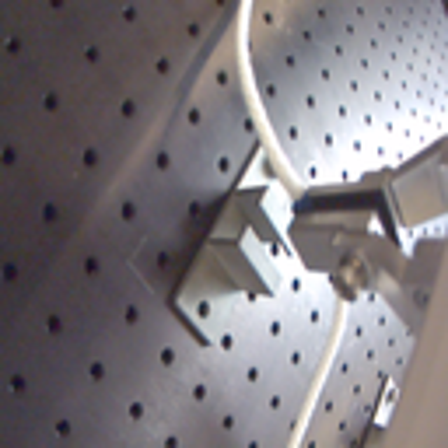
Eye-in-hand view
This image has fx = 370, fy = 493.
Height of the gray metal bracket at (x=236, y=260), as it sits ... 2.9 centimetres
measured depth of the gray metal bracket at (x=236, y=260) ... 16.9 centimetres
